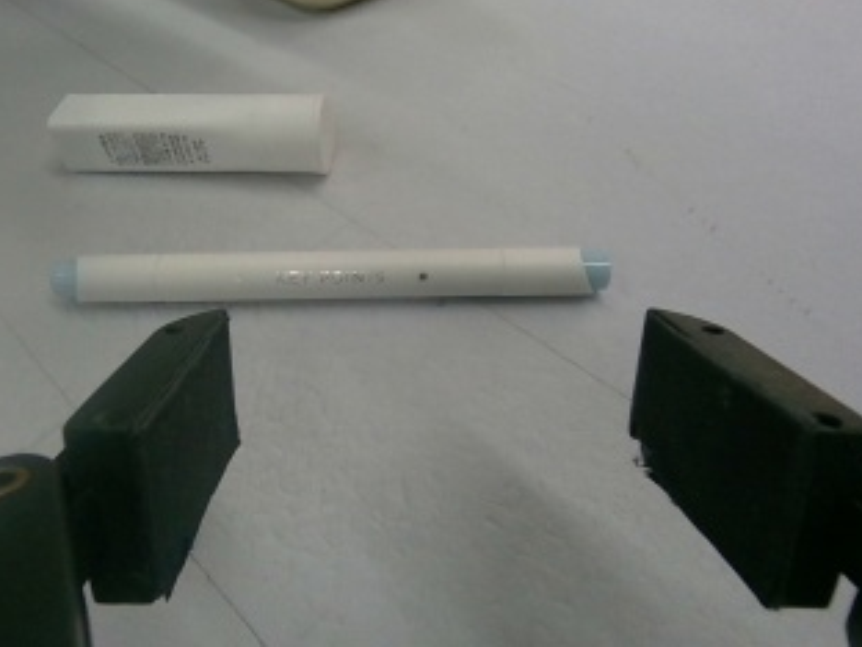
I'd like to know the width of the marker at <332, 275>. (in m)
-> 0.012 m
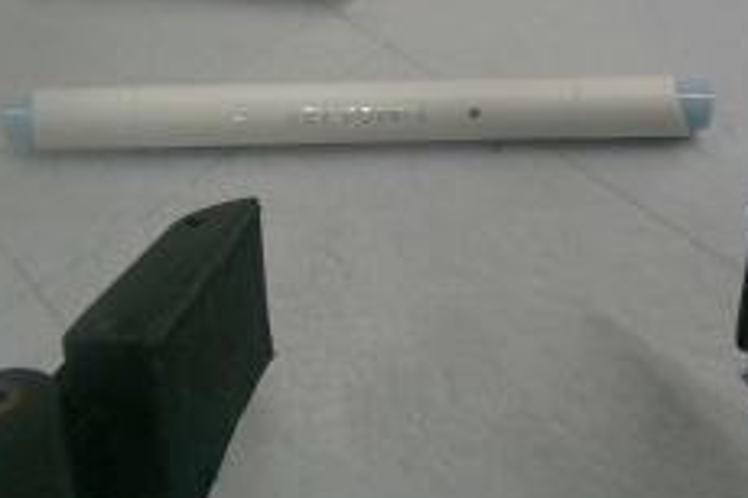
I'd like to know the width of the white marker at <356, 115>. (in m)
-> 0.013 m
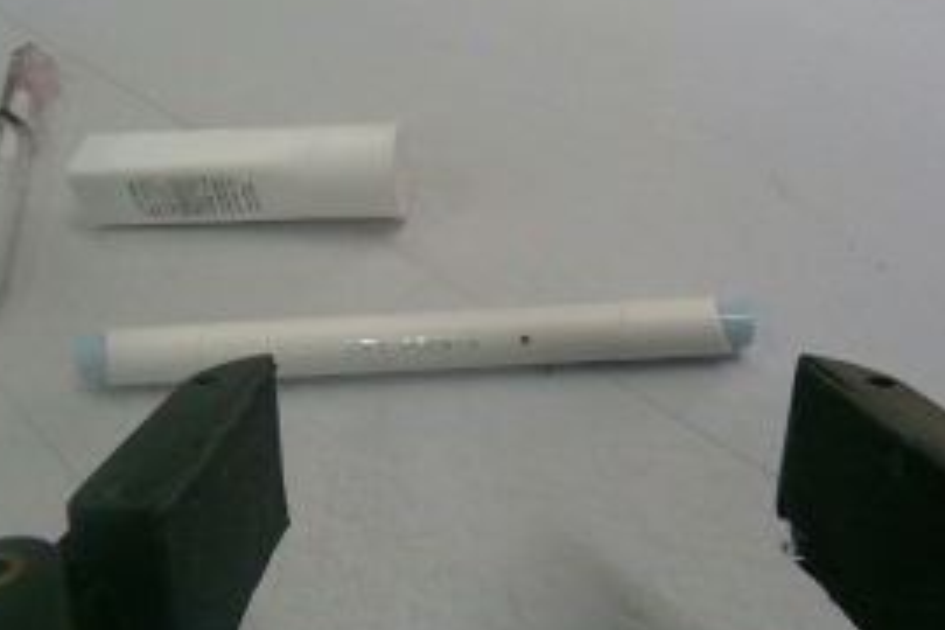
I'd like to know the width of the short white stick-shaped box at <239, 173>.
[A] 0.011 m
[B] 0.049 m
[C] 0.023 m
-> [C]
